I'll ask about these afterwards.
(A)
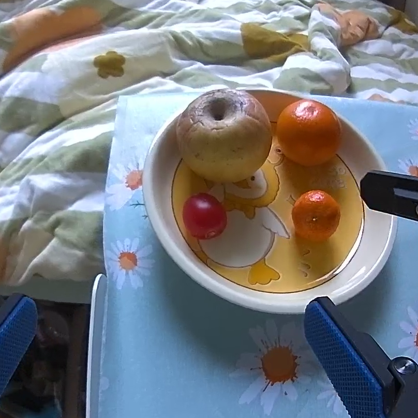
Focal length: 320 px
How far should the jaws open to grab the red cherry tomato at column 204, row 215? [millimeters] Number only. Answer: 31
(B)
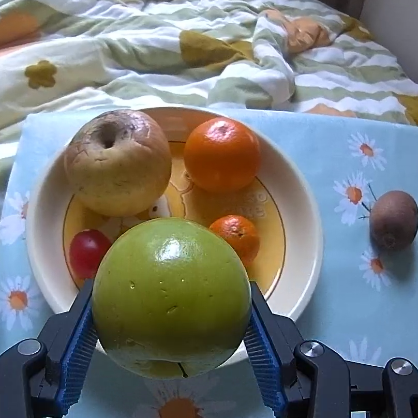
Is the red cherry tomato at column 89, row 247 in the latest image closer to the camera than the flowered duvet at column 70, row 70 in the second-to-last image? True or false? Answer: True
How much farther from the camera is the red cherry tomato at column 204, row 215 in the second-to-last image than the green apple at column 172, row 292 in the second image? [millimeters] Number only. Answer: 135
